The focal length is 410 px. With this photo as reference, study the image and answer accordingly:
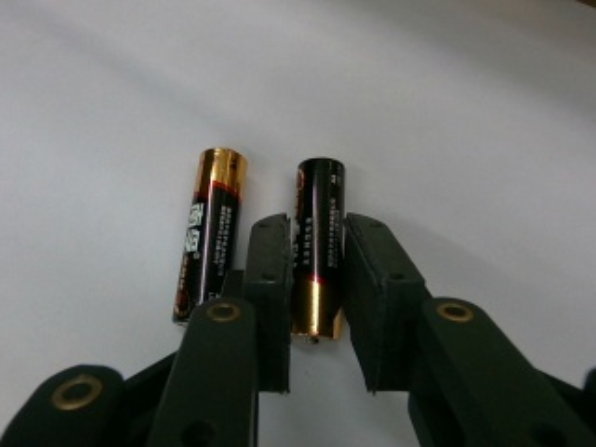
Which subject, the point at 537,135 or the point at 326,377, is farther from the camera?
the point at 537,135

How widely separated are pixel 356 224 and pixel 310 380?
4.4cm

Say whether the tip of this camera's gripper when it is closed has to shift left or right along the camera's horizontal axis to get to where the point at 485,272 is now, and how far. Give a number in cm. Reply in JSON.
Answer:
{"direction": "right", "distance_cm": 4.8}

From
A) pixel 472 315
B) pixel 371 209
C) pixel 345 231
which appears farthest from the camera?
pixel 371 209

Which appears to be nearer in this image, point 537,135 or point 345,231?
point 345,231

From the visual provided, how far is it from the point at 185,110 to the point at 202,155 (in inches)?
1.01

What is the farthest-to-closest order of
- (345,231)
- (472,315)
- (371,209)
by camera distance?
1. (371,209)
2. (345,231)
3. (472,315)

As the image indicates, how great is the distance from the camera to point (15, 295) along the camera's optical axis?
0.110 meters

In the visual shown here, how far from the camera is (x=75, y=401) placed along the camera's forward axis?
54 millimetres

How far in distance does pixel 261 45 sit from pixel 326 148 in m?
0.047

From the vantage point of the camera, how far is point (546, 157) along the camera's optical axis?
128 millimetres

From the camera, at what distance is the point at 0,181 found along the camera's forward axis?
4.79 inches

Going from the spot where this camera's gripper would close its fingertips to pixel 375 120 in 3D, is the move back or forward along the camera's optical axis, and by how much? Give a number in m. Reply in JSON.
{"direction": "forward", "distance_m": 0.019}

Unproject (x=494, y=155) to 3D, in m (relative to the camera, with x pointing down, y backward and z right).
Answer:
(-0.021, -0.128, 0.061)

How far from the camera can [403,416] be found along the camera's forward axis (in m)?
0.102

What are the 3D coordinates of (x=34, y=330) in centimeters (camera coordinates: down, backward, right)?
(2.9, -10.7, -7.2)

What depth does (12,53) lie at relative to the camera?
13.9 cm

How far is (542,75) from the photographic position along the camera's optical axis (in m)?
0.138

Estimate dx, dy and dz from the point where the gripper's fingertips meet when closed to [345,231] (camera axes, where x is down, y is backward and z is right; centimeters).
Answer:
(-0.7, 1.9, 0.7)

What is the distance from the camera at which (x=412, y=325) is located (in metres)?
0.074

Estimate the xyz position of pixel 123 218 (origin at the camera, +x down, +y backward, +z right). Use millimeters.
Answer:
(-1, -118, -52)

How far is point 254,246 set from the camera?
0.085 m

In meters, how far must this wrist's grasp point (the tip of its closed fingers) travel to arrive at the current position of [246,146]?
0.041

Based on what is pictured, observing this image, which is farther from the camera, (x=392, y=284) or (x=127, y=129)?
(x=127, y=129)

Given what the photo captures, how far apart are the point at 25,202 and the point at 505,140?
0.493 feet

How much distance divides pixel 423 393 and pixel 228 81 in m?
0.111

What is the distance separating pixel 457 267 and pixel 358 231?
4.2 centimetres
